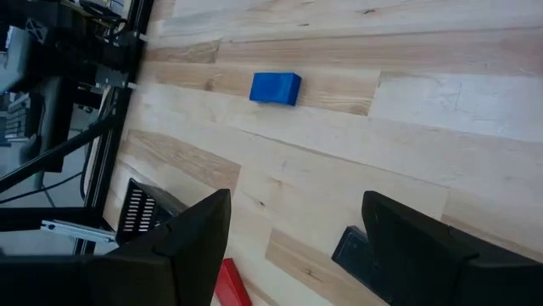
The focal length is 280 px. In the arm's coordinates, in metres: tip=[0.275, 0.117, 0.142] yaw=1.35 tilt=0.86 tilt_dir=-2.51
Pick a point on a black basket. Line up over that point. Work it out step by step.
Black basket: pixel (161, 205)
Where the gripper would land: (411, 201)
Offset right in the picture ~ -0.293 m
Offset up in the picture ~ -0.007 m
Picture right, in the arm's axes = (cos(yaw), sin(yaw)) = (cos(1.35), sin(1.35)) = (0.219, 0.976)
Picture up, in the arm's axes = (-sin(yaw), cos(yaw)) = (-0.976, 0.219)
Move = offset right * picture right + offset up * picture up = -0.293 * (0.219, 0.976) + (-0.007) * (-0.976, 0.219) = (-0.057, -0.288) m
New position = tip + move = (0.275, 0.117) + (-0.057, -0.288) = (0.218, -0.171) m
Length of the move = sqrt((-0.057)**2 + (-0.288)**2) = 0.294 m
Already lined up (within 0.02 m)? 0.294 >= 0.02, so no
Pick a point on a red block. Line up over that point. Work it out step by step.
Red block: pixel (231, 291)
Where the gripper would land: (411, 201)
Offset right in the picture ~ -0.196 m
Offset up in the picture ~ -0.105 m
Picture right, in the arm's axes = (cos(yaw), sin(yaw)) = (cos(1.35), sin(1.35)) = (0.219, 0.976)
Picture up, in the arm's axes = (-sin(yaw), cos(yaw)) = (-0.976, 0.219)
Move = offset right * picture right + offset up * picture up = -0.196 * (0.219, 0.976) + (-0.105) * (-0.976, 0.219) = (0.060, -0.214) m
New position = tip + move = (0.275, 0.117) + (0.060, -0.214) = (0.335, -0.097) m
Length of the move = sqrt(0.060**2 + (-0.214)**2) = 0.222 m
Already lined up (within 0.02 m)? 0.222 >= 0.02, so no
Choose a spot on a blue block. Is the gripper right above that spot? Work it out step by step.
Blue block: pixel (276, 85)
Where the gripper would land: (411, 201)
Offset right in the picture ~ -0.130 m
Offset up in the picture ~ 0.131 m
Picture right, in the arm's axes = (cos(yaw), sin(yaw)) = (cos(1.35), sin(1.35)) = (0.219, 0.976)
Picture up, in the arm's axes = (-sin(yaw), cos(yaw)) = (-0.976, 0.219)
Move = offset right * picture right + offset up * picture up = -0.130 * (0.219, 0.976) + 0.131 * (-0.976, 0.219) = (-0.156, -0.098) m
New position = tip + move = (0.275, 0.117) + (-0.156, -0.098) = (0.119, 0.019) m
Length of the move = sqrt((-0.156)**2 + (-0.098)**2) = 0.184 m
Lined up (within 0.02 m)? 0.184 >= 0.02, so no
